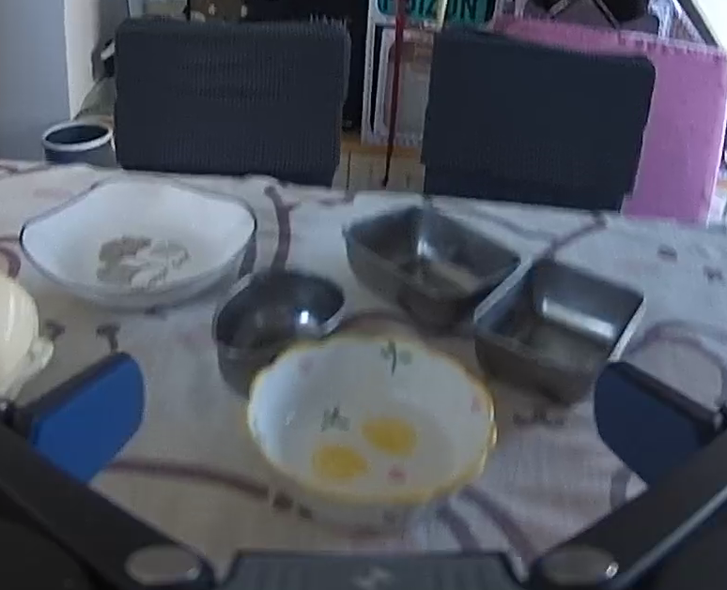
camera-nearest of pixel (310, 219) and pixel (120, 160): pixel (310, 219)
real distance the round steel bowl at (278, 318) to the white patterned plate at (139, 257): 6.8 in
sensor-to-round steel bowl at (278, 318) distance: 21.5 in
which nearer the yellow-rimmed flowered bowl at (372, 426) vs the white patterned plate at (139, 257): the yellow-rimmed flowered bowl
